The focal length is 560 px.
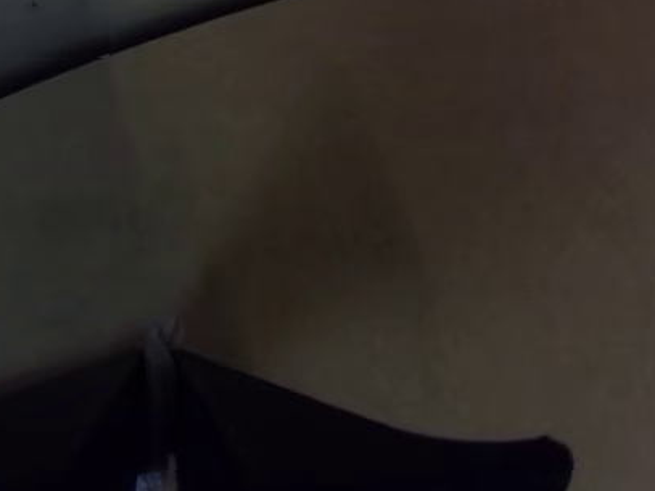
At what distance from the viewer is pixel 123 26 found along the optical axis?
0.138 metres

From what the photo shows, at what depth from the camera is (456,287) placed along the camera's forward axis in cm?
12.8

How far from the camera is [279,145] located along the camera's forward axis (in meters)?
0.129

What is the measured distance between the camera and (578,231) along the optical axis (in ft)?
0.442

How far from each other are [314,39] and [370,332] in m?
0.073

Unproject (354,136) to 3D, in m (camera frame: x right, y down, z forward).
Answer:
(0.007, -0.026, 0.132)

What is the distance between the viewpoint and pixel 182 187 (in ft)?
0.407

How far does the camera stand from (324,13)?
137 millimetres

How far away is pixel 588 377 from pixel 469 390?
35mm

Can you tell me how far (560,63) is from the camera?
0.144m

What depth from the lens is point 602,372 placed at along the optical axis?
12.9cm

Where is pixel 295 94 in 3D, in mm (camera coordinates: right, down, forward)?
(-7, -37, 132)

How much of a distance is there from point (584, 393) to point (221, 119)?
11.4cm

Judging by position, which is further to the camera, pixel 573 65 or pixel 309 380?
pixel 573 65

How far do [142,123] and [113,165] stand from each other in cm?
1.3

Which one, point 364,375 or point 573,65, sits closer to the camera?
point 364,375

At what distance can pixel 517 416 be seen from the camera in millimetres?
124

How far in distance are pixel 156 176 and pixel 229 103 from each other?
2.5 cm

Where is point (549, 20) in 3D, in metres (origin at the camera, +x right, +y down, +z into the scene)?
(0.070, -0.063, 0.146)

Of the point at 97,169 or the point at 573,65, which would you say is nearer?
the point at 97,169

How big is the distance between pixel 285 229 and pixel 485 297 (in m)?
0.050
